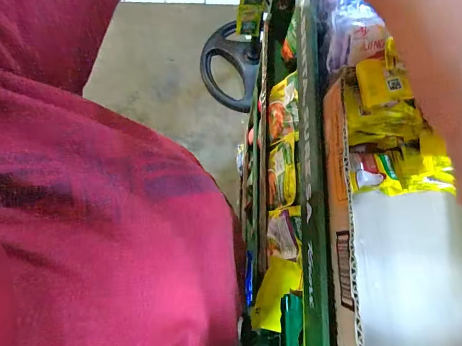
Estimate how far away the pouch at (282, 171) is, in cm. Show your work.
Edge pixels: (282, 140), (282, 207)
True size ≈ 10.8 cm
Size in the image = 207 - 140 = 67 px
Focal length ≈ 330 px
Depth = focal length × true size / size in the image = 330 × 10.8 / 67 = 53.2 cm
